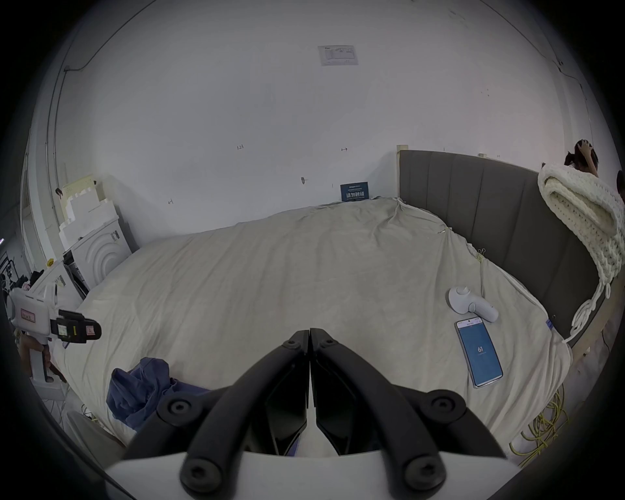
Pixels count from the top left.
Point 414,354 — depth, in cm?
Estimated at 26.9 cm.
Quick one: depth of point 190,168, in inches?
I'd estimate 38.4 in.
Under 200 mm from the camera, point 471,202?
no
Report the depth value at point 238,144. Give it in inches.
It's about 37.0 in away.
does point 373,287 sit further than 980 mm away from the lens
no
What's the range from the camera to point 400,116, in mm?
About 880 mm.
